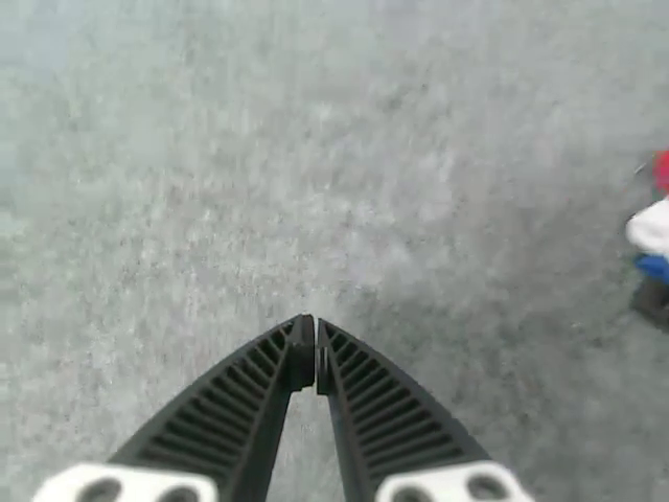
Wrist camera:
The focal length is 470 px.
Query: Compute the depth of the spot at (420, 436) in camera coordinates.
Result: 3.5 inches.
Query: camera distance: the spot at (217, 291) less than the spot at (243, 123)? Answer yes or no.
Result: Yes.
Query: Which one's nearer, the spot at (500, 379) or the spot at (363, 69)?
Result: The spot at (500, 379).
